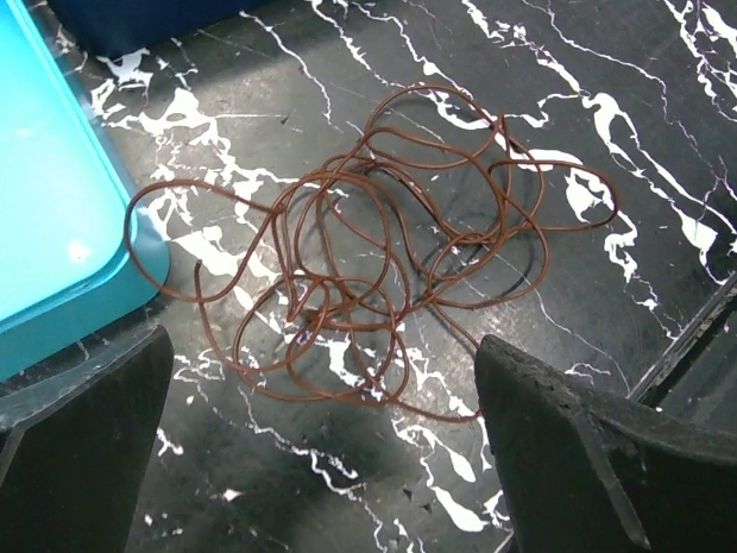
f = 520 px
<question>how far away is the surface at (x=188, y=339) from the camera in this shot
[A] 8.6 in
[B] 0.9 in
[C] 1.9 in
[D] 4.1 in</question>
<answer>A</answer>
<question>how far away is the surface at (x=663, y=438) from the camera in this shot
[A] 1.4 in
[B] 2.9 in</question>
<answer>B</answer>
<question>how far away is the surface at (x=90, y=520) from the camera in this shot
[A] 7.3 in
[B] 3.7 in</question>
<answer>B</answer>
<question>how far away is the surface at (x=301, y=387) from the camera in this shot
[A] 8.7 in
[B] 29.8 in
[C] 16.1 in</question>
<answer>A</answer>
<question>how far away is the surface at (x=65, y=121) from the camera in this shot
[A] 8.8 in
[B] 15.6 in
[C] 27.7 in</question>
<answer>A</answer>
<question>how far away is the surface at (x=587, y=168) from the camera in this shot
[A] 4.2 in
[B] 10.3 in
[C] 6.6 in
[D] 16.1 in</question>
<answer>B</answer>
